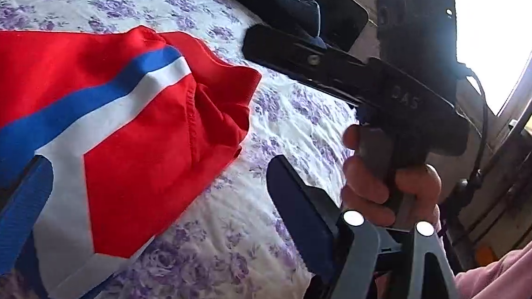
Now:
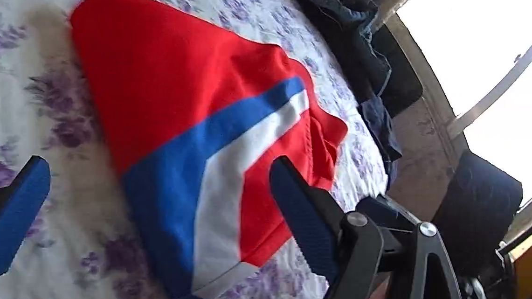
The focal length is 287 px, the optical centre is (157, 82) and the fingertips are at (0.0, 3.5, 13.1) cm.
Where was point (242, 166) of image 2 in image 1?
[80, 154]
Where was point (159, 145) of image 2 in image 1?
out of view
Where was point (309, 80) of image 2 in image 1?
[200, 47]
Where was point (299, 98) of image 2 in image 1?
[172, 68]
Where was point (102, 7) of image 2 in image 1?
out of view
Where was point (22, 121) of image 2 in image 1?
out of view
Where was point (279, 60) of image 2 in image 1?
[138, 39]
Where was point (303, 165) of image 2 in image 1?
[183, 132]
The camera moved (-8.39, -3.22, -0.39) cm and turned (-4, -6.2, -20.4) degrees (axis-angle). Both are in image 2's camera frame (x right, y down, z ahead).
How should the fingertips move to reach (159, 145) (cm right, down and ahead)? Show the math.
Match in image 1: out of view, so can't triangulate
Depth ≈ 14.4 cm
Right of the camera = (x − centre x) × depth / focal length = (159 − 157) × 14.4 / 287 = 0.1 cm
Down from the camera = (y − centre y) × depth / focal length = (145 − 82) × 14.4 / 287 = 3.2 cm
From the fingertips = (right, down, depth) − fingertips = (0.1, 3.2, 14.4) − (0.0, 3.5, 13.1) = (0.1, -0.3, 1.3) cm
If I closed now, would that point be between the fingertips? maybe
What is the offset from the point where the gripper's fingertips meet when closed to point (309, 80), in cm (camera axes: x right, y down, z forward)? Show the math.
Match in image 1: (200, 47)
Lens distortion: too large to triangulate
Depth ≈ 27.9 cm
Right of the camera ≈ 16.4 cm
Down from the camera ≈ -0.2 cm
From the fingertips = (right, down, depth) − fingertips = (16.4, -0.2, 27.9) − (0.0, 3.5, 13.1) = (16.4, -3.7, 14.8) cm
If I closed now, would that point be between the fingertips? no
